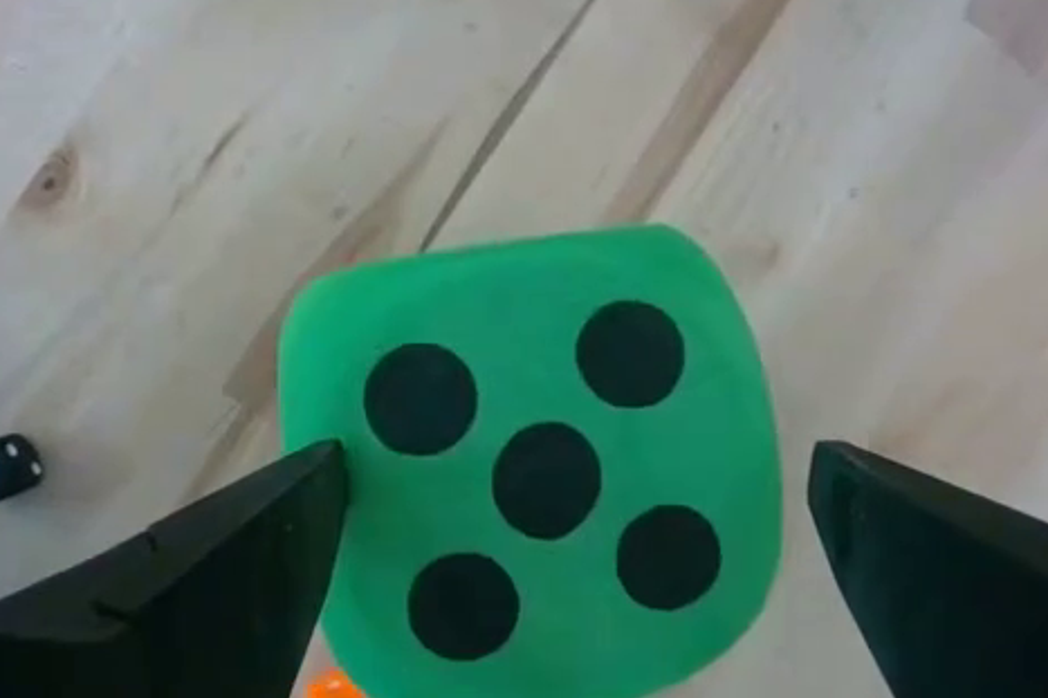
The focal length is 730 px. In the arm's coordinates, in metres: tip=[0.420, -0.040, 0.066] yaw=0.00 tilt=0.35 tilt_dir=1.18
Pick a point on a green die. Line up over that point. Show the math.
Green die: at (526, 375)
Going straight down, the gripper lands at: (582, 467)
Offset right in the image: about -0.009 m
Offset up in the image: about 0.014 m
Image right, in the arm's axes = (cos(yaw), sin(yaw)) = (cos(0.00), sin(0.00)) = (1.000, 0.000)
Image up, in the arm's axes = (-sin(yaw), cos(yaw)) = (0.000, 1.000)
Move = offset right * image right + offset up * image up = -0.009 * (1.000, 0.000) + 0.014 * (0.000, 1.000) = (-0.009, 0.014) m
New position = tip + move = (0.420, -0.040) + (-0.009, 0.014) = (0.411, -0.026) m
Length of the move = sqrt((-0.009)^2 + 0.014^2) = 0.017 m
Lined up before the move (within 0.02 m)? 0.017 < 0.02, so yes
